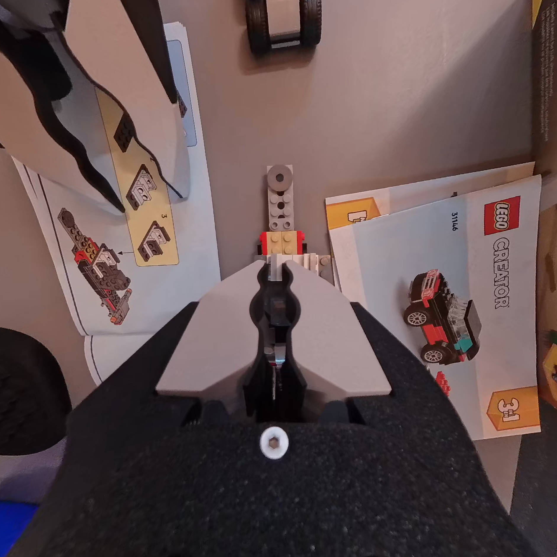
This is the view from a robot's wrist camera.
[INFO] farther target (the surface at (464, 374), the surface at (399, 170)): The surface at (464, 374)
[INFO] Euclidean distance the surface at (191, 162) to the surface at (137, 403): 15 cm
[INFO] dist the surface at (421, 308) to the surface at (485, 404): 10 cm
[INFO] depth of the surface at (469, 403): 19 cm
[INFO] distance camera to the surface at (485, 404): 19 cm
